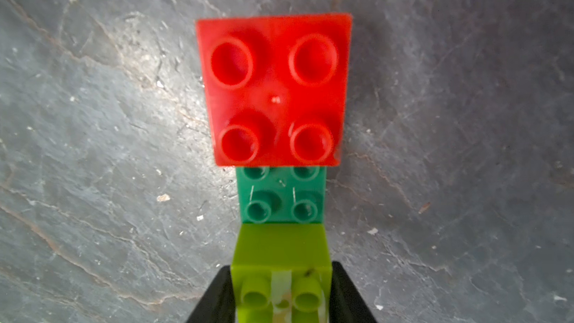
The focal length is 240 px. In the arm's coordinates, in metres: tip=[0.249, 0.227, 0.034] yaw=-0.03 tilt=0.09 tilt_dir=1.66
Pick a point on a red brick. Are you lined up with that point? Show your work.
Red brick: at (275, 92)
Where the gripper would land: (280, 286)
Offset right in the image: about -0.001 m
Offset up in the image: about 0.074 m
Image right, in the arm's axes = (cos(yaw), sin(yaw)) = (cos(-0.03), sin(-0.03)) = (1.000, -0.030)
Image up, in the arm's axes = (-sin(yaw), cos(yaw)) = (0.030, 1.000)
Move = offset right * image right + offset up * image up = -0.001 * (1.000, -0.030) + 0.074 * (0.030, 1.000) = (0.001, 0.074) m
Target = tip + move = (0.249, 0.227) + (0.001, 0.074) = (0.250, 0.301) m
Length of the move = sqrt(0.001^2 + 0.074^2) = 0.074 m
Lined up (within 0.02 m)? 0.074 >= 0.02, so no
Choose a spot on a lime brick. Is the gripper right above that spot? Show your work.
Lime brick: at (280, 249)
Where the gripper would land: (280, 286)
Offset right in the image: about 0.000 m
Offset up in the image: about 0.022 m
Image right, in the arm's axes = (cos(yaw), sin(yaw)) = (cos(-0.03), sin(-0.03)) = (1.000, -0.030)
Image up, in the arm's axes = (-sin(yaw), cos(yaw)) = (0.030, 1.000)
Move = offset right * image right + offset up * image up = 0.000 * (1.000, -0.030) + 0.022 * (0.030, 1.000) = (0.001, 0.022) m
Target = tip + move = (0.249, 0.227) + (0.001, 0.022) = (0.250, 0.249) m
Length of the move = sqrt(0.001^2 + 0.022^2) = 0.022 m
Lined up (within 0.02 m)? 0.022 >= 0.02, so no
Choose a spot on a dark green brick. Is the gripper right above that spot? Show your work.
Dark green brick: at (282, 198)
Where the gripper would land: (280, 286)
Offset right in the image: about 0.000 m
Offset up in the image: about 0.036 m
Image right, in the arm's axes = (cos(yaw), sin(yaw)) = (cos(-0.03), sin(-0.03)) = (1.000, -0.030)
Image up, in the arm's axes = (-sin(yaw), cos(yaw)) = (0.030, 1.000)
Move = offset right * image right + offset up * image up = 0.000 * (1.000, -0.030) + 0.036 * (0.030, 1.000) = (0.001, 0.036) m
Target = tip + move = (0.249, 0.227) + (0.001, 0.036) = (0.250, 0.263) m
Length of the move = sqrt(0.001^2 + 0.036^2) = 0.036 m
Lined up (within 0.02 m)? 0.036 >= 0.02, so no
